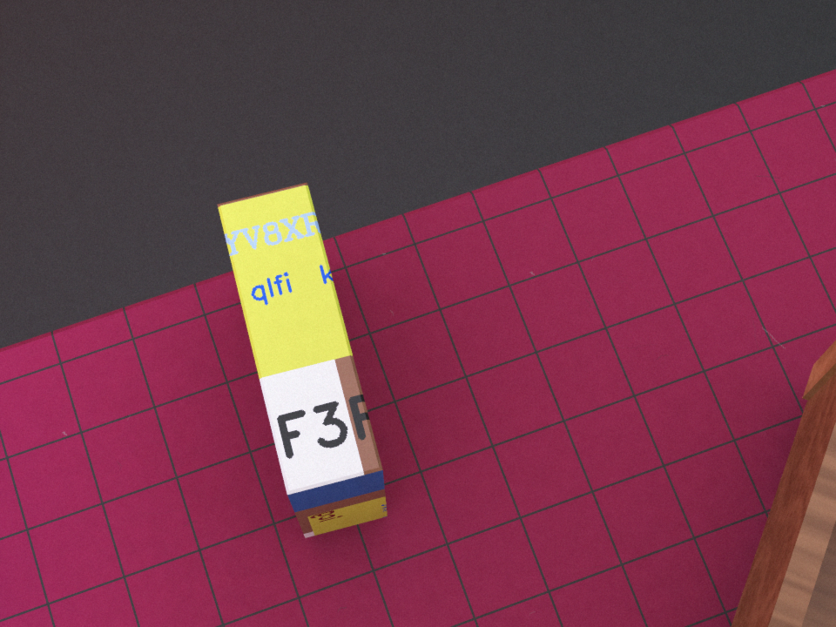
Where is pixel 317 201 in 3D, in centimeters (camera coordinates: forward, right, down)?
(151.2, -10.3, -11.5)

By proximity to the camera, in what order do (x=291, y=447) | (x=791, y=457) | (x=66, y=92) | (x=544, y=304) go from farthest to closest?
(x=66, y=92) → (x=544, y=304) → (x=791, y=457) → (x=291, y=447)

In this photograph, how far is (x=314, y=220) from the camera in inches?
16.61

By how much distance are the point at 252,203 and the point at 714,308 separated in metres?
0.162

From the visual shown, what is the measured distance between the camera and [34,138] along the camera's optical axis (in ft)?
5.031

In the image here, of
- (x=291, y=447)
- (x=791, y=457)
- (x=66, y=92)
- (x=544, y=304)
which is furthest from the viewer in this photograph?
(x=66, y=92)

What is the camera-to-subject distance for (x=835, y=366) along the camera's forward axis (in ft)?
1.405

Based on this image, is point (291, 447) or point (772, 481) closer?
point (291, 447)

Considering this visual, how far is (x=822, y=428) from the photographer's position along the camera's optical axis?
1.375ft

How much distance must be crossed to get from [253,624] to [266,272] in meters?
0.114

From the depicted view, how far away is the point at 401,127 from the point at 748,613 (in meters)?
1.156

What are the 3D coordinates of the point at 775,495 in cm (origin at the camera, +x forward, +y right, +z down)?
(45.5, 11.0, 5.6)

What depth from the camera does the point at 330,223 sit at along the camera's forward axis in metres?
1.504

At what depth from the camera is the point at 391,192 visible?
59.66 inches

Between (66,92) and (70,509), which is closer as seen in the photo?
(70,509)

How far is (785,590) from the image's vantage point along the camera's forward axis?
388mm

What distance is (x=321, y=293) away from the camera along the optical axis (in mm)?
415

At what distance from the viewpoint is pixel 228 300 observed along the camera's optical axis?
488 millimetres

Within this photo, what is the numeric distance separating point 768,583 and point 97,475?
0.209 m

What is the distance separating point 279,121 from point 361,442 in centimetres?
117.0

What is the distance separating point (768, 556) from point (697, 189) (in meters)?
0.136

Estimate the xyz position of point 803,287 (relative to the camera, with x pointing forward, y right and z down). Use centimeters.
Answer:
(49.0, 12.8, -0.9)
